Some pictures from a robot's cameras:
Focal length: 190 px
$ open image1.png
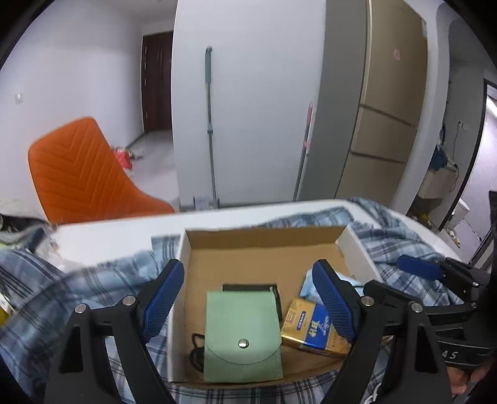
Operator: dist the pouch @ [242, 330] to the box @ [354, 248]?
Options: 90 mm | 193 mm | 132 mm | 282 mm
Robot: 193 mm
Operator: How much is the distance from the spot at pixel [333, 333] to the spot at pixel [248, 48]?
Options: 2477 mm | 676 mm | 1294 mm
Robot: 1294 mm
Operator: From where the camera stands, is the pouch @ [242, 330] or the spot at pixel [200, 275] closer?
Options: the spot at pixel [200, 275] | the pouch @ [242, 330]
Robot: the pouch @ [242, 330]
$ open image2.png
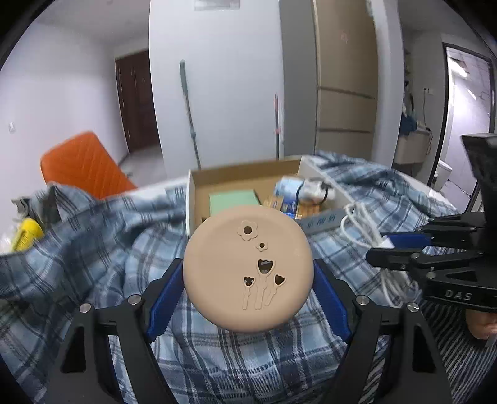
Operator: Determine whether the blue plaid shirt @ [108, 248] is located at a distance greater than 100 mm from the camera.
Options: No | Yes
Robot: Yes
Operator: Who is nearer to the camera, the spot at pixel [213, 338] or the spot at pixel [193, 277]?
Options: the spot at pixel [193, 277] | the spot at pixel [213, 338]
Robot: the spot at pixel [193, 277]
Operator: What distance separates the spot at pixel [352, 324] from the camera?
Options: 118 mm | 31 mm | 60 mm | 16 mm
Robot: 60 mm
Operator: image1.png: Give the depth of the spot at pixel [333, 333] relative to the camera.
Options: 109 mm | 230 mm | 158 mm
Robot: 158 mm
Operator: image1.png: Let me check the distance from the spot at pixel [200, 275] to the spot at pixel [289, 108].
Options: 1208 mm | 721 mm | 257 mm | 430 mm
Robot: 1208 mm
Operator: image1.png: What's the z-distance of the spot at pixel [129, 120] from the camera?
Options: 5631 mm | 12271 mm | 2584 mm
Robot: 2584 mm
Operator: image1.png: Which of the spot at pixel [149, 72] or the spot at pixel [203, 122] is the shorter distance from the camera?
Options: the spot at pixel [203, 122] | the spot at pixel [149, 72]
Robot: the spot at pixel [203, 122]
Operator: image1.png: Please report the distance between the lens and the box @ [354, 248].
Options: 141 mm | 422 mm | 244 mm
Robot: 244 mm
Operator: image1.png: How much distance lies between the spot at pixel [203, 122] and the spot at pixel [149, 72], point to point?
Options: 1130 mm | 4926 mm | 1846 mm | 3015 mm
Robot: 3015 mm
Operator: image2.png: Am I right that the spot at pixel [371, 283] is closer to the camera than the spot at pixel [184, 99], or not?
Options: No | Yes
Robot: Yes
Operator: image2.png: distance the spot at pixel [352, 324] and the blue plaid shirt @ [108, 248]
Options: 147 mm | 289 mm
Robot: 289 mm
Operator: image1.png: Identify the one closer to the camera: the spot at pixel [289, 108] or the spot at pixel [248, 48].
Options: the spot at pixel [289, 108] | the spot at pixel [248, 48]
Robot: the spot at pixel [248, 48]
